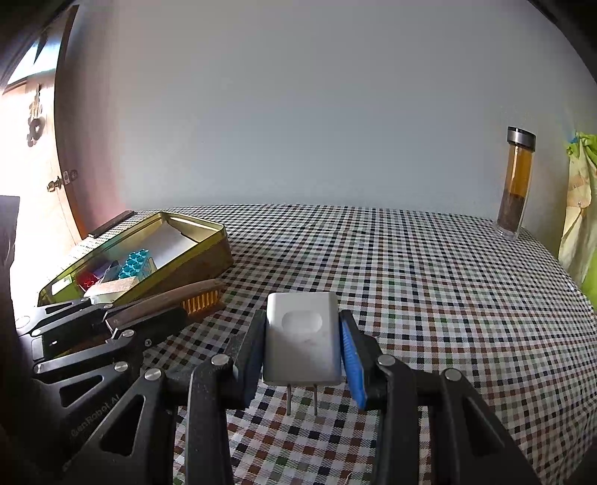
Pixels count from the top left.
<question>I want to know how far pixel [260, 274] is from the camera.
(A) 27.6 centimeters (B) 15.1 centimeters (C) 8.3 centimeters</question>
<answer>(A) 27.6 centimeters</answer>
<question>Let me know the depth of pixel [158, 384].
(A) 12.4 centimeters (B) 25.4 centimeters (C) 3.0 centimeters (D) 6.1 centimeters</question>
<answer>(D) 6.1 centimeters</answer>
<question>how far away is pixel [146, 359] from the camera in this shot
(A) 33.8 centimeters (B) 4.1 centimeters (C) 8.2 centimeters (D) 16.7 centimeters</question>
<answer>(D) 16.7 centimeters</answer>
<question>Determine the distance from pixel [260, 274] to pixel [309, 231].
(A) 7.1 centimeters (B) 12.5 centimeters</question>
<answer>(B) 12.5 centimeters</answer>
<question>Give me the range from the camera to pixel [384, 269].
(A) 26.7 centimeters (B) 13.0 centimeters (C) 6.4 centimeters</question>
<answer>(A) 26.7 centimeters</answer>
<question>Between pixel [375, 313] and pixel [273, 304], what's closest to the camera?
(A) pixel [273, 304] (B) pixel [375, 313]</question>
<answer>(A) pixel [273, 304]</answer>
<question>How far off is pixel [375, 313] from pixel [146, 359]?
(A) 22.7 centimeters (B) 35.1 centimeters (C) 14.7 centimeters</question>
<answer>(A) 22.7 centimeters</answer>
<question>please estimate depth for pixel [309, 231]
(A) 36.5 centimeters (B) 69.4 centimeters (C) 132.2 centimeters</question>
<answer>(A) 36.5 centimeters</answer>
